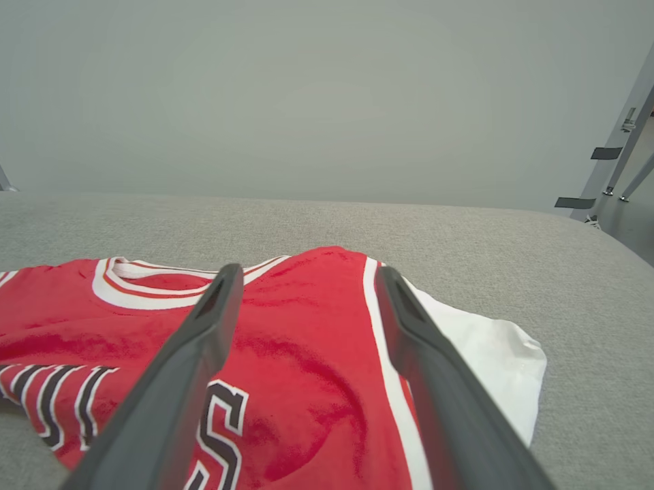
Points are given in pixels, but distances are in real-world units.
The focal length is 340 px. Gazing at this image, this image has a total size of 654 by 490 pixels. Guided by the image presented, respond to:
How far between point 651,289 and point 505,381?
0.693 ft

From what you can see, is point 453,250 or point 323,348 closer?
point 323,348

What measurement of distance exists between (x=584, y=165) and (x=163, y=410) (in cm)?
72.2

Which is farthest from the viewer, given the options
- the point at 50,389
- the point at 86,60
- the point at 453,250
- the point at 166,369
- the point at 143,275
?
the point at 86,60

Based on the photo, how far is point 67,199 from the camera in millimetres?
392

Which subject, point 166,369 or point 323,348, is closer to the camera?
point 166,369

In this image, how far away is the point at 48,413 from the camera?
148mm

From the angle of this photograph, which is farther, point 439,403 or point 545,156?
point 545,156

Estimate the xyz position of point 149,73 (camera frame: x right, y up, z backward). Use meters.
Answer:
(-0.297, 0.289, -0.528)

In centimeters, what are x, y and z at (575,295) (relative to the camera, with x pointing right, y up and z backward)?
(20.6, -4.2, -29.3)

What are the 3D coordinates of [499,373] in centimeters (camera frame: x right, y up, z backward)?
(10.7, -8.1, -21.7)

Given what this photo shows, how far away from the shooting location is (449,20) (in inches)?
18.69

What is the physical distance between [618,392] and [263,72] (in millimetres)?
555

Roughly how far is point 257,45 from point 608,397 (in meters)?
0.566

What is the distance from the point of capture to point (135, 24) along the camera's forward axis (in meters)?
0.488

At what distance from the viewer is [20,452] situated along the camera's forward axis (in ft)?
0.503

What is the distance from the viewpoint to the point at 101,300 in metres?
0.215

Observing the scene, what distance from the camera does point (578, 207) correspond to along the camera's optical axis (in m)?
0.637

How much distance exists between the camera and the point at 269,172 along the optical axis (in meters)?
0.621

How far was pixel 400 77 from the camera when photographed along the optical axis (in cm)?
52.0

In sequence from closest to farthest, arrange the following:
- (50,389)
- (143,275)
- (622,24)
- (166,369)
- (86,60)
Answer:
(166,369) < (50,389) < (143,275) < (622,24) < (86,60)

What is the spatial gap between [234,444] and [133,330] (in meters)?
0.089

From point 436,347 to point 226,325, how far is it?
5.1 centimetres
